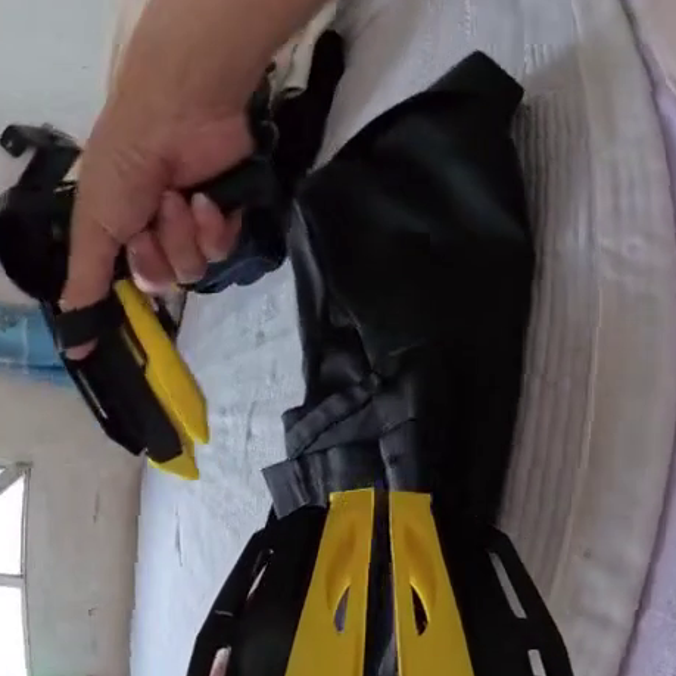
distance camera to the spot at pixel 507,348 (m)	0.245
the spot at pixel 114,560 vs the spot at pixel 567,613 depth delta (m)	1.773
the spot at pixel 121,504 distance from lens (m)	2.028
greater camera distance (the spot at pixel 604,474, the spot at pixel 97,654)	spot at pixel 97,654
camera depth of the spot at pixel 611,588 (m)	0.146
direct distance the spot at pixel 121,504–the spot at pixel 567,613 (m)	2.413
